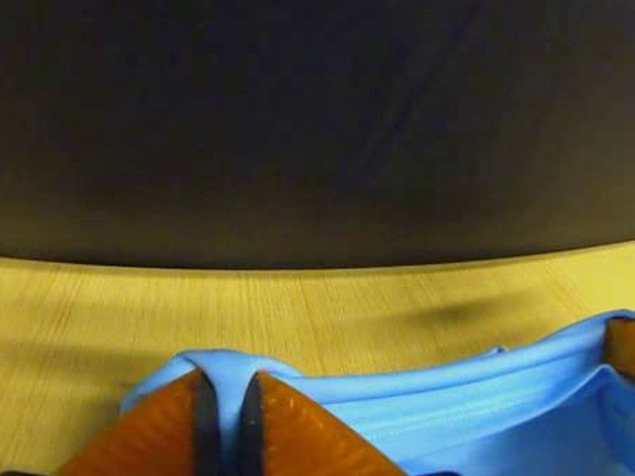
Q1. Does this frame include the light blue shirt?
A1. Yep.

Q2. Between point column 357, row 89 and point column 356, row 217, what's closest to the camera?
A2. point column 357, row 89

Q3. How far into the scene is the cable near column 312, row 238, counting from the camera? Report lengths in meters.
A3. Not found.

